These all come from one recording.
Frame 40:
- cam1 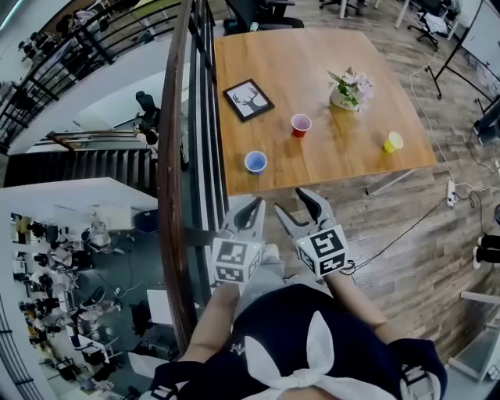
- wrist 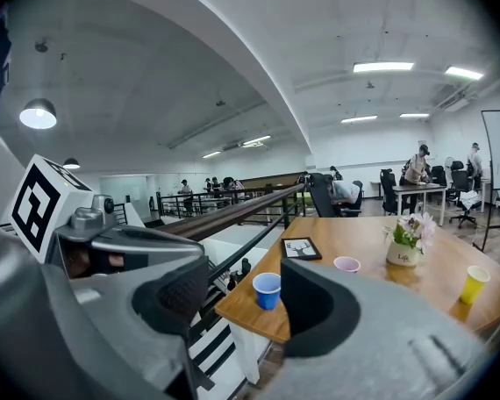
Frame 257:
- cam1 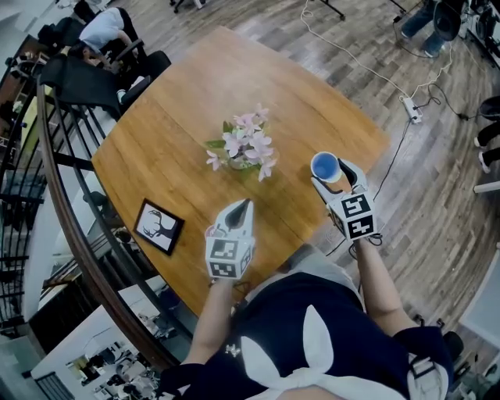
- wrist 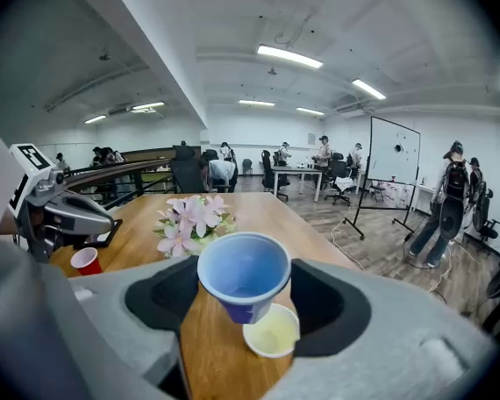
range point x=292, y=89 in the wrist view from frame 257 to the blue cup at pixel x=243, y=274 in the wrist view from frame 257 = 5.57 metres
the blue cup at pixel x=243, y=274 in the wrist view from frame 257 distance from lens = 0.12 metres
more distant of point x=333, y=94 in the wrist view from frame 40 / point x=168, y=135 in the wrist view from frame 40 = point x=168, y=135 in the wrist view from frame 40
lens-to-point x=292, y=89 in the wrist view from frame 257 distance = 3.72 metres
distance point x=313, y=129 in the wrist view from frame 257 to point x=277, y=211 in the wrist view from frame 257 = 6.88 metres
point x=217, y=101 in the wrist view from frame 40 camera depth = 3.11 metres
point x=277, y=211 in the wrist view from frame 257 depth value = 0.69 metres
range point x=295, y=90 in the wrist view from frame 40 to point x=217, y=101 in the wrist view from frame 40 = 2.16 metres
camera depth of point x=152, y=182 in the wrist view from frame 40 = 5.16 metres
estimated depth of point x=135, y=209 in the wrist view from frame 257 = 0.59 metres
